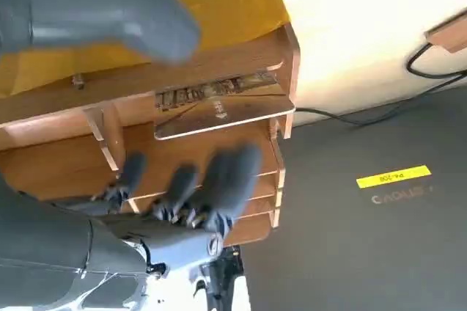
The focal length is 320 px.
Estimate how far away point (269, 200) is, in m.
0.255
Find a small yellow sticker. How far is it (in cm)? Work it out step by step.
Pixel: (415, 172)
Edge pixels: (358, 183), (428, 169)
Size in the image = sqrt((428 - 358)^2 + (183 - 169)^2) = 71 px
True size: about 7.8 cm
Depth = focal length * true size / size in the image = 320 * 7.8 / 71 = 35.2 cm
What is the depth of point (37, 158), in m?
0.237
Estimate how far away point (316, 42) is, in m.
0.271
